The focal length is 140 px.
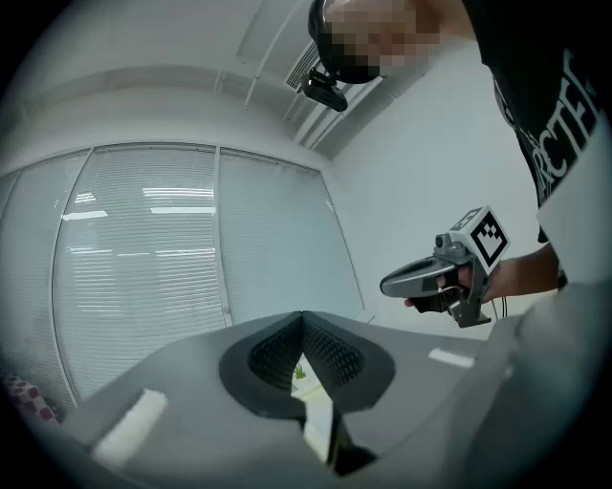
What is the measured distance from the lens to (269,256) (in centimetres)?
86.5

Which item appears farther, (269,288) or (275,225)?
(275,225)

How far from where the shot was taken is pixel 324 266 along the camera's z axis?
1.092 meters

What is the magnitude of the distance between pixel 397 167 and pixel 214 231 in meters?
1.362

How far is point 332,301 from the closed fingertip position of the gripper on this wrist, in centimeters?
102.8

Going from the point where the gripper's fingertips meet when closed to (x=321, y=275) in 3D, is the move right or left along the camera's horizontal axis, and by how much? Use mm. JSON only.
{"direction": "right", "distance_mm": 106}

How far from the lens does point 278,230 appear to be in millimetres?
954

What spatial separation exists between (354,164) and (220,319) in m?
1.615

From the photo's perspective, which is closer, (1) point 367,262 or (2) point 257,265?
(2) point 257,265

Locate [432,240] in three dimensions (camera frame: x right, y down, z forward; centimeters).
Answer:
(86.4, -2.5, 80.3)

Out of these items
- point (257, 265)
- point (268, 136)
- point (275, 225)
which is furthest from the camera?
point (268, 136)

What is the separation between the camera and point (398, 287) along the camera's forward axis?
6.59 inches

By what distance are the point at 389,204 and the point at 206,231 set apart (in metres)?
1.281

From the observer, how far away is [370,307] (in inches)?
46.20

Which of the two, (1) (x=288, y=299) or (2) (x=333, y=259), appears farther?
(2) (x=333, y=259)

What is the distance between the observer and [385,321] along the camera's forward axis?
3.456 ft

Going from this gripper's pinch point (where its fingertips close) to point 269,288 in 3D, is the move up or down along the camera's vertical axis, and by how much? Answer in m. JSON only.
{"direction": "down", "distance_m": 0.212}

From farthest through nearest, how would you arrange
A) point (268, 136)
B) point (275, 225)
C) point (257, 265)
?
point (268, 136) > point (275, 225) > point (257, 265)

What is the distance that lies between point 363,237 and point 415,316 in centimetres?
77.8

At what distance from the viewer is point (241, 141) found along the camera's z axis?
931mm

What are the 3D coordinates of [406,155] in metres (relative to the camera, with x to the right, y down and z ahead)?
(0.782, -0.694, 0.885)

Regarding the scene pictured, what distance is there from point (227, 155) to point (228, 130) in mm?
270

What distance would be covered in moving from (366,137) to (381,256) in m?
1.134

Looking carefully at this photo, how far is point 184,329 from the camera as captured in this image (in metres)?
0.489

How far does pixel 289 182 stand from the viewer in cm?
112.6

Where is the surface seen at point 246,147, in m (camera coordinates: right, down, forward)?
(-0.459, -0.736, 0.932)

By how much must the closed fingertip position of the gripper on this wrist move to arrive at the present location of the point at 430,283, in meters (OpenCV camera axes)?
(0.139, -0.007, 0.026)
